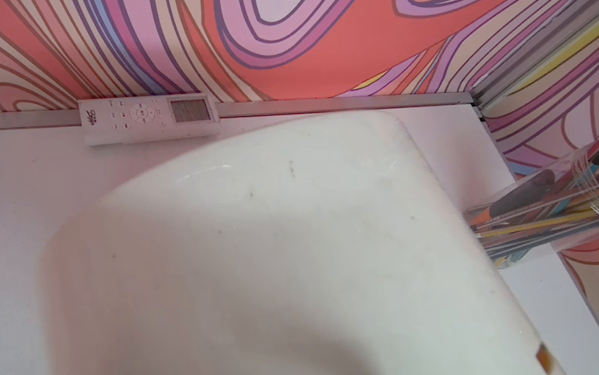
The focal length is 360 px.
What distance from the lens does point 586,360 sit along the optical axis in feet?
1.690

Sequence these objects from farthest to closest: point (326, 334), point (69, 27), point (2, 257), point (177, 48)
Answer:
point (177, 48), point (69, 27), point (2, 257), point (326, 334)

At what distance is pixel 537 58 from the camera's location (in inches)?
25.40

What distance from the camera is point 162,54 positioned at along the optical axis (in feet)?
1.237

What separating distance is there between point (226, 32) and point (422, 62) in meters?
0.324

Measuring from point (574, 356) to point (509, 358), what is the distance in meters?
0.485

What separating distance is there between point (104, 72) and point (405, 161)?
0.342 m

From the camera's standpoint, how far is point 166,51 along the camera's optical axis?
376 millimetres

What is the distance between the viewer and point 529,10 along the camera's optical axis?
592 mm

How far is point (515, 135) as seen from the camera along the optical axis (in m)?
0.702

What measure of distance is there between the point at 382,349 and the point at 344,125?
76 mm

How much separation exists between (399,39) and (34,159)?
0.469 meters

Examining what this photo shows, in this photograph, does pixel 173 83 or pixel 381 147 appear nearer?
pixel 381 147

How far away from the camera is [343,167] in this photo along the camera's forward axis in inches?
5.51

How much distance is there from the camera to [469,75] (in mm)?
685

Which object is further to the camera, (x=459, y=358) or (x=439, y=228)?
(x=439, y=228)

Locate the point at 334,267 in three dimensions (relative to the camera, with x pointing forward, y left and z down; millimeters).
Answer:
(121, -10, 25)

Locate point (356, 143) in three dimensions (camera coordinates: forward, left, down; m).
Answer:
(0.147, -0.020, -0.015)

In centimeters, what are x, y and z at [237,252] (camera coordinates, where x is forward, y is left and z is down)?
(11.4, 2.0, 2.0)

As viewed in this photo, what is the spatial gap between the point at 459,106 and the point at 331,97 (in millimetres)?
226

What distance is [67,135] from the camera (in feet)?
1.121

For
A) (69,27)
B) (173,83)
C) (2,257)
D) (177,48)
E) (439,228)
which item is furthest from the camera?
(173,83)

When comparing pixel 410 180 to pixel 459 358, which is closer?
pixel 459 358
